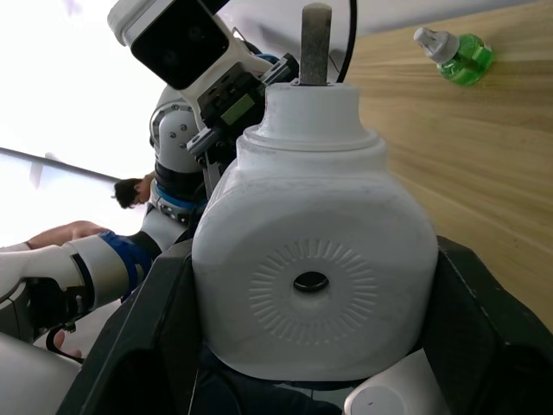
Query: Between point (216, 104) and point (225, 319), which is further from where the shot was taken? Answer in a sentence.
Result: Comparing point (225, 319) with point (216, 104), the object at greater depth is point (216, 104).
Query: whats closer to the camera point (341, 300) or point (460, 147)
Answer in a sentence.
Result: The nearer to the camera, of point (341, 300) and point (460, 147), is point (341, 300).
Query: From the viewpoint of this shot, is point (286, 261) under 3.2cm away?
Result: no
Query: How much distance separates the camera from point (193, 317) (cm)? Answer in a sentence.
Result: The camera depth at point (193, 317) is 7.9cm.
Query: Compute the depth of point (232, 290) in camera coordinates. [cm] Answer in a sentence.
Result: From the viewpoint of this photo, point (232, 290) is 7.7cm away.
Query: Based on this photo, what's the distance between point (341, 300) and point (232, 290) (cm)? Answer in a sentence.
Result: The straight-line distance between point (341, 300) and point (232, 290) is 2.6cm.
